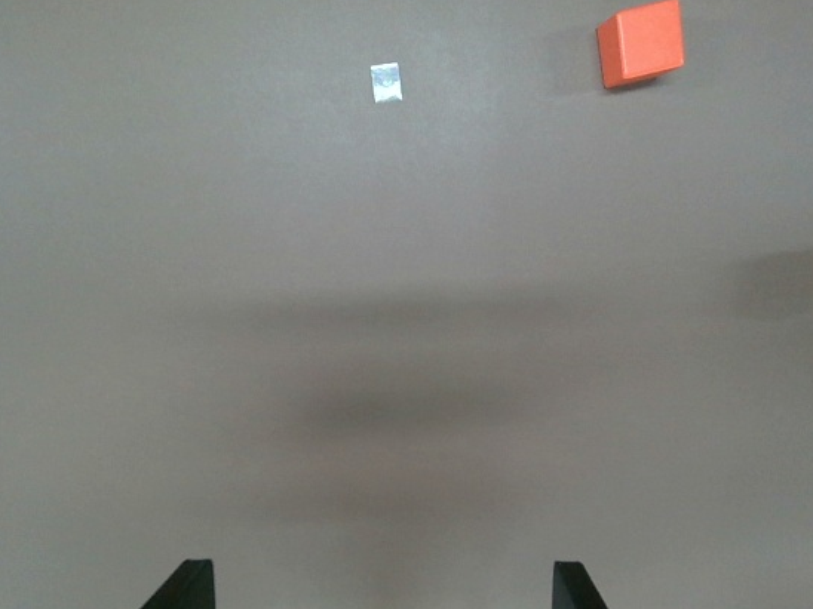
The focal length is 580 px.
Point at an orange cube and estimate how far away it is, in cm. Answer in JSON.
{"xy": [643, 39], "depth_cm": 44.3}
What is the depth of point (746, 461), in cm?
60.9
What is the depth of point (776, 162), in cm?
52.0
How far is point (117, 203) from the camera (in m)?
0.514
